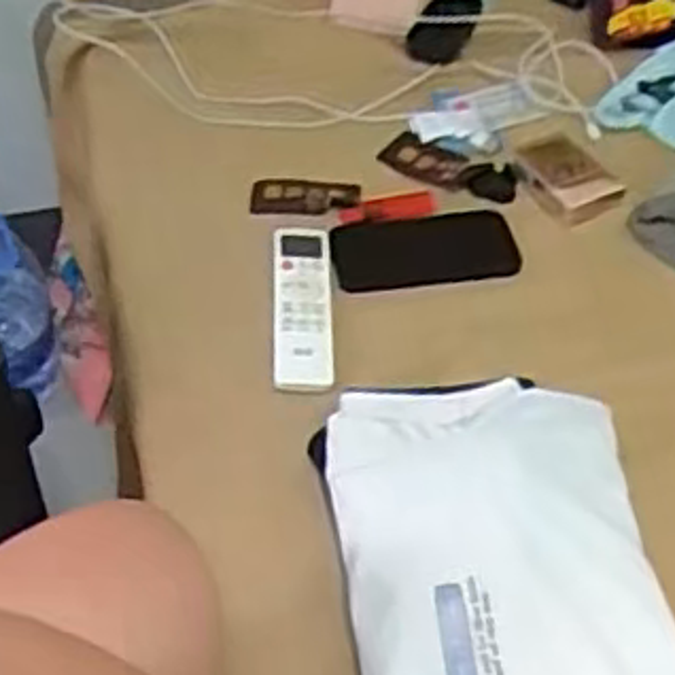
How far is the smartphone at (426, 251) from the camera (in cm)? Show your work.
Edge pixels: (331, 260), (515, 240)
Real size parallel to the image plane ≈ 14.5 cm
Apparent size = √((515 − 331)² + (260 − 240)²) = 185 px
Focal length ≈ 1180 px
Depth = focal length × real size ÷ apparent size = 1180 × 14.5 ÷ 185 = 92.5 cm
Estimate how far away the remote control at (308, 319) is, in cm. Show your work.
Edge pixels: (304, 227), (304, 391)
Real size parallel to the image plane ≈ 12.5 cm
Apparent size = 391 − 227 = 164 px
Depth = focal length × real size ÷ apparent size = 1180 × 12.5 ÷ 164 = 89.9 cm
